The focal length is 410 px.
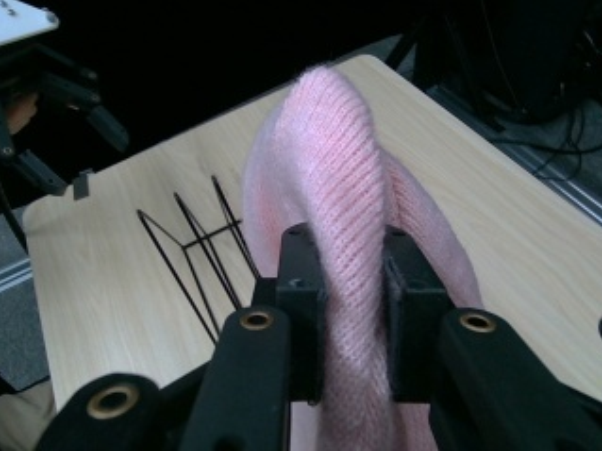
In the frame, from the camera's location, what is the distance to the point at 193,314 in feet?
1.48

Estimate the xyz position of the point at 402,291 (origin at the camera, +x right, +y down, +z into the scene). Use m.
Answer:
(0.020, 0.013, 0.079)

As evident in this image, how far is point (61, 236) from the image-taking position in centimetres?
53.7

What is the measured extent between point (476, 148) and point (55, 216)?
1.887 ft

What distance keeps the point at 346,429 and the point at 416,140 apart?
0.52 meters

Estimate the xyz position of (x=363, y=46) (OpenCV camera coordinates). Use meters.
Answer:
(0.227, -0.652, 1.486)

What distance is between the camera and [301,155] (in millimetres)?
97

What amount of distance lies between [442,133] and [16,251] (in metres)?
1.48

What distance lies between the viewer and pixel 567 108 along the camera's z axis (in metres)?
1.39

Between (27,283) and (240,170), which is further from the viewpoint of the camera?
(27,283)

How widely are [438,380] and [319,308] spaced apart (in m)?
0.03

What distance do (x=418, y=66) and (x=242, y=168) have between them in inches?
47.32

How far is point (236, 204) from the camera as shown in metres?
0.53

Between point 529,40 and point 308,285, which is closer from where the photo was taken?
point 308,285

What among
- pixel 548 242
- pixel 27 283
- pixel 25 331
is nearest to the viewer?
pixel 548 242

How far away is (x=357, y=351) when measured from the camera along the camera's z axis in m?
0.09

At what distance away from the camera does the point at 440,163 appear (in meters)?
0.53

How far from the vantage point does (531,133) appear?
1398 millimetres

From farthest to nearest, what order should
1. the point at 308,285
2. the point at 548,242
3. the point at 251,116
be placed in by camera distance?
the point at 251,116
the point at 548,242
the point at 308,285

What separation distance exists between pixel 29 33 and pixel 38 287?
321mm

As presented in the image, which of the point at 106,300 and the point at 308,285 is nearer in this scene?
the point at 308,285

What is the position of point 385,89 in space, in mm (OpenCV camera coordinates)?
(131, -209, 630)

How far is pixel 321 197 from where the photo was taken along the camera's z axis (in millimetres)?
94
